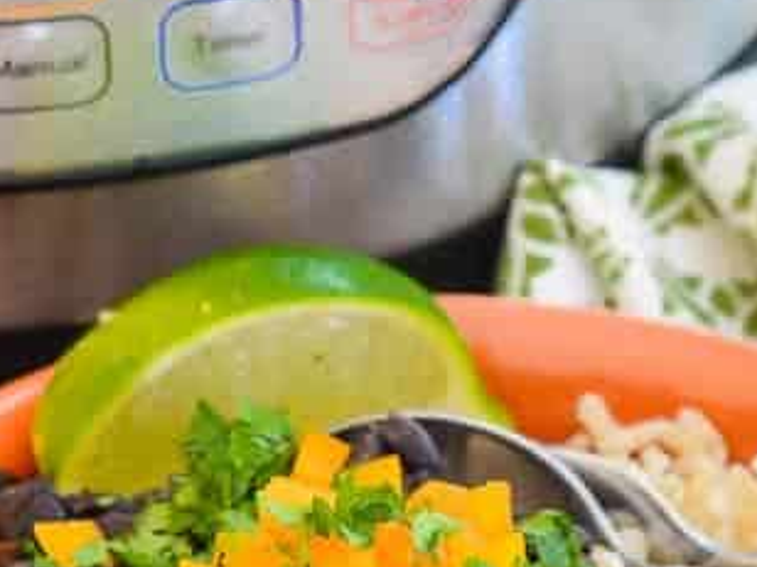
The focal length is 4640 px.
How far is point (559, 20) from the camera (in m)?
0.681
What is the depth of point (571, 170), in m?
0.694
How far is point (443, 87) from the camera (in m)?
0.670
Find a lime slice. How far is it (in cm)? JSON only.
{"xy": [247, 357], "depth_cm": 63.6}
